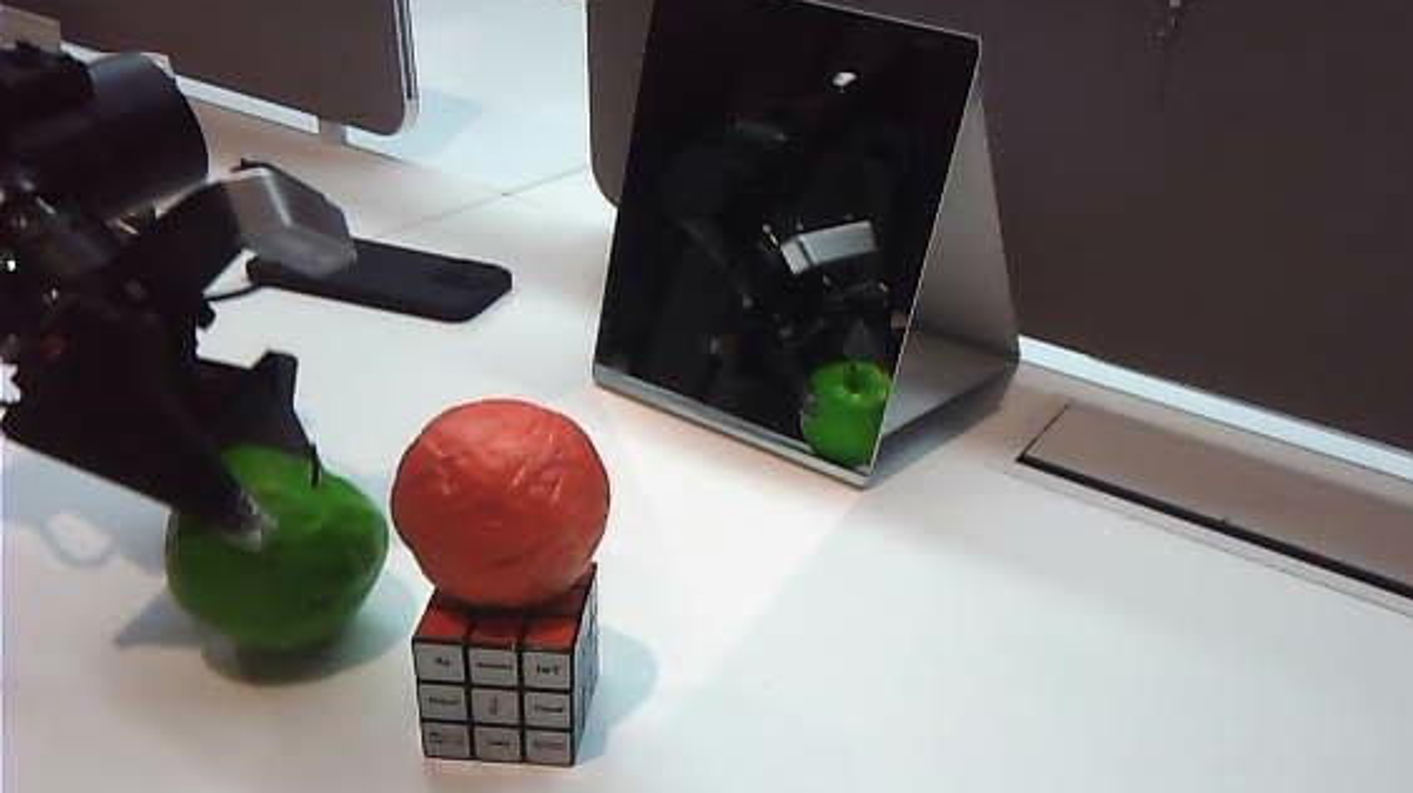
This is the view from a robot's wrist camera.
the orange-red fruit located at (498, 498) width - 2.8 inches
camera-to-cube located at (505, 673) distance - 16.2 inches
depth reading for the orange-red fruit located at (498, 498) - 15.1 inches
